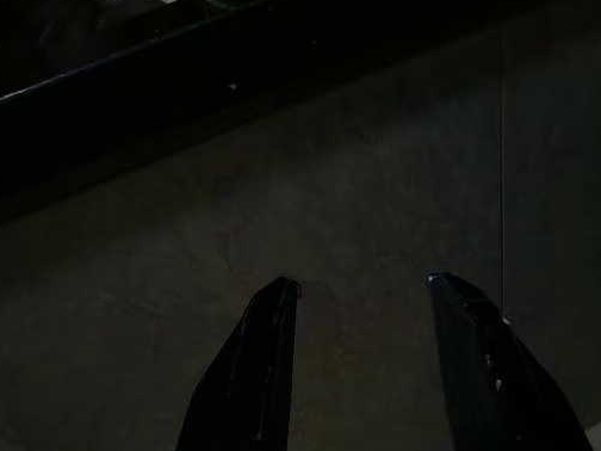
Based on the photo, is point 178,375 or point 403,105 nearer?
point 403,105

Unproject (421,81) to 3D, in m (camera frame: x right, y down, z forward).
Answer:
(0.079, -0.093, 0.307)

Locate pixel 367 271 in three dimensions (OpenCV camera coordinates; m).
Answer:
(0.055, 0.036, 0.383)

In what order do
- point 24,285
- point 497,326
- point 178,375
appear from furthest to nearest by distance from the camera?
point 178,375 > point 24,285 > point 497,326

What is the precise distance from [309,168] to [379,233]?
0.09 meters

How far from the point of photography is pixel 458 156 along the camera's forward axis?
13.84 inches

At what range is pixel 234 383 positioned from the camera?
0.07 m

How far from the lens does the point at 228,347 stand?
8.2 centimetres

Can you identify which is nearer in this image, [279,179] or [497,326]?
[497,326]

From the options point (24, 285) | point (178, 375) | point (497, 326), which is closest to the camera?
point (497, 326)

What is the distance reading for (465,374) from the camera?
0.281 ft

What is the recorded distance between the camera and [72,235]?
0.29 metres

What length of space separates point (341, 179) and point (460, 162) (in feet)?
0.32

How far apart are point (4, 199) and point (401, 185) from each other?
24.4 cm

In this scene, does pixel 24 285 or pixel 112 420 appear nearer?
pixel 24 285

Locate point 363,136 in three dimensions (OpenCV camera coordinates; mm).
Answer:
(42, -59, 315)

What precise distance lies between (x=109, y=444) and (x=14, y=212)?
0.710 feet

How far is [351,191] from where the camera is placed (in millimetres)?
336

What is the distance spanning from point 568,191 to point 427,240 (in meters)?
0.14

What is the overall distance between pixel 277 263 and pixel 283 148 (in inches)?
3.46

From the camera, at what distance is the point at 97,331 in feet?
1.08

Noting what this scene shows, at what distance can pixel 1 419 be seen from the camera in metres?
0.34

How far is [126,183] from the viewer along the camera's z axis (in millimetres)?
282
